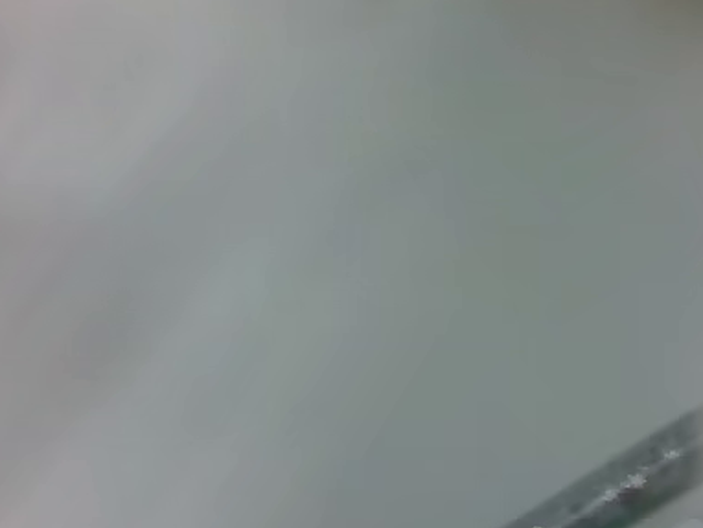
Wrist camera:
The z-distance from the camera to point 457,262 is 30.6 cm.
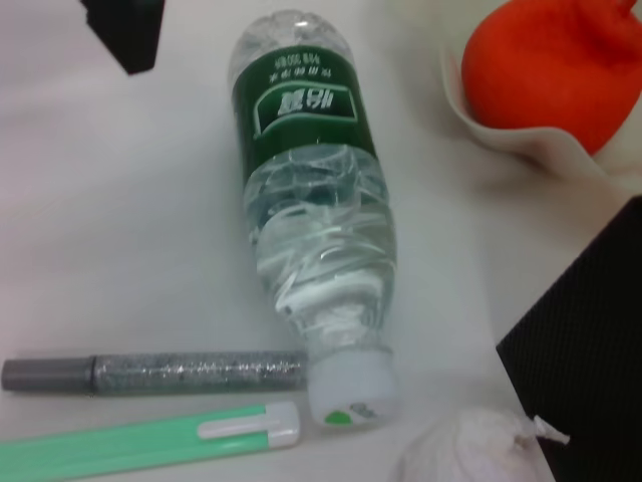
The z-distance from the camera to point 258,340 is 25.4 cm.
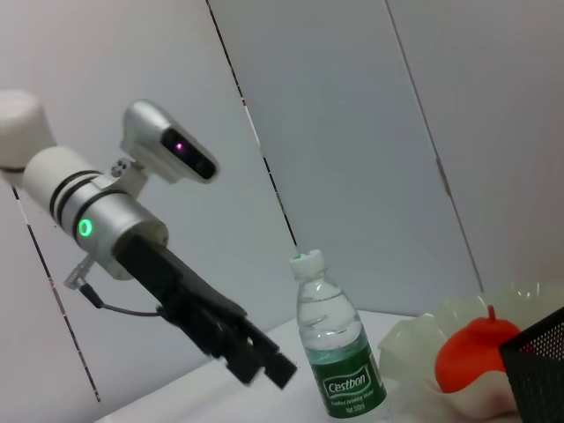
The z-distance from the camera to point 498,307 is 58.8 cm.
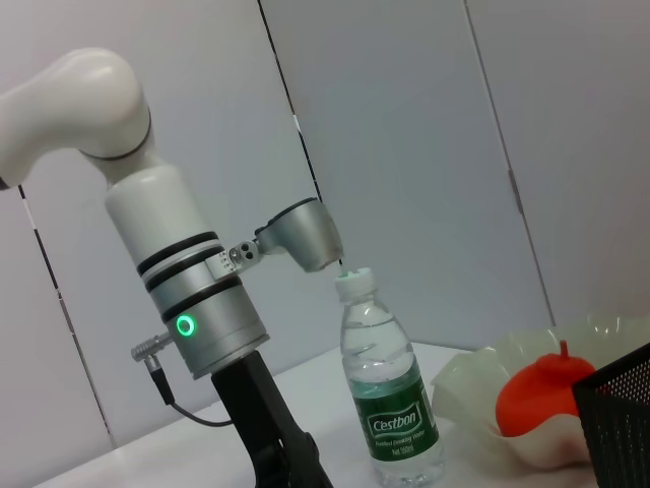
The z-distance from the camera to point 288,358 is 95.1 cm.
